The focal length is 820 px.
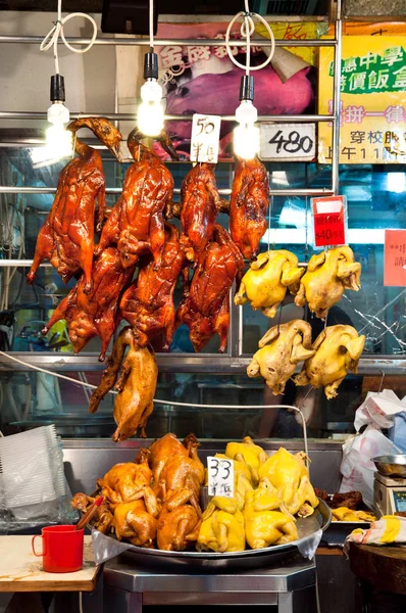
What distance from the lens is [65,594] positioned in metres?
3.97

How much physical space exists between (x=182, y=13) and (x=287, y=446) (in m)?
2.72

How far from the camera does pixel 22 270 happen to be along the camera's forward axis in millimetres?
5359

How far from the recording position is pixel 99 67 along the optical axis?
16.8 feet

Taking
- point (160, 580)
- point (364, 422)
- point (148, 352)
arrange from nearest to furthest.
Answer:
point (160, 580), point (148, 352), point (364, 422)

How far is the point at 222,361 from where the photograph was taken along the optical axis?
5.07 metres

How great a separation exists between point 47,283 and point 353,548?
2695 mm

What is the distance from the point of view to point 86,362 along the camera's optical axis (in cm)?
501

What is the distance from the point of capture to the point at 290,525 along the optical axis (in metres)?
3.07

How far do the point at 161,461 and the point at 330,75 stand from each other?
264 cm

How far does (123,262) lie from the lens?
332 centimetres

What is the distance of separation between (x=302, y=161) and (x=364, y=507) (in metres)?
2.09

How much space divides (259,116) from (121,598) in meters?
2.03

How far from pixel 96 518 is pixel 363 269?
2840mm

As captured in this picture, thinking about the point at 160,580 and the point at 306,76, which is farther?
the point at 306,76

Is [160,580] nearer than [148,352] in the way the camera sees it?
Yes

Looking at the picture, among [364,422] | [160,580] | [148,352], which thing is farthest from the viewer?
[364,422]

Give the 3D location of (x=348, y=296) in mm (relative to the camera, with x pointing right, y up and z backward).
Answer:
(955, 64, -5418)

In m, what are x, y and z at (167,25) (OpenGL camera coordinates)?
(-0.21, 1.69, -4.96)

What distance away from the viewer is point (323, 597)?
4461 millimetres

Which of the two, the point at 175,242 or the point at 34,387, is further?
the point at 34,387

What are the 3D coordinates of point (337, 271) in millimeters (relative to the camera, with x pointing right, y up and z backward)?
(536, 141, -3293)

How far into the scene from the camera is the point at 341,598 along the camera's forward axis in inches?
176
